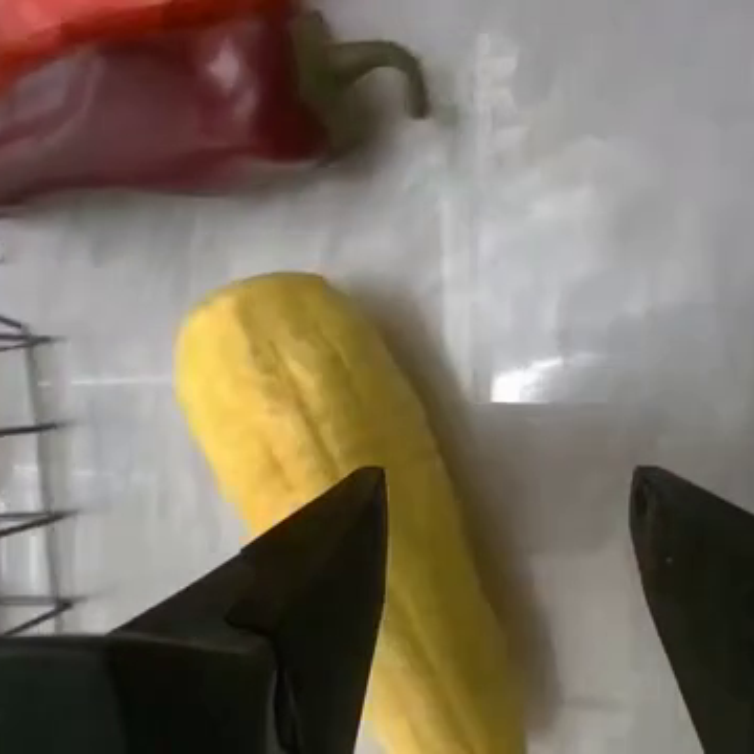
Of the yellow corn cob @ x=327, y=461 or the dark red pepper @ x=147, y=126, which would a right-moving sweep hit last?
The yellow corn cob.

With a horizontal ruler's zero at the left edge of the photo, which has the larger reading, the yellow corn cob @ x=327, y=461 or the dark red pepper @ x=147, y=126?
The yellow corn cob.

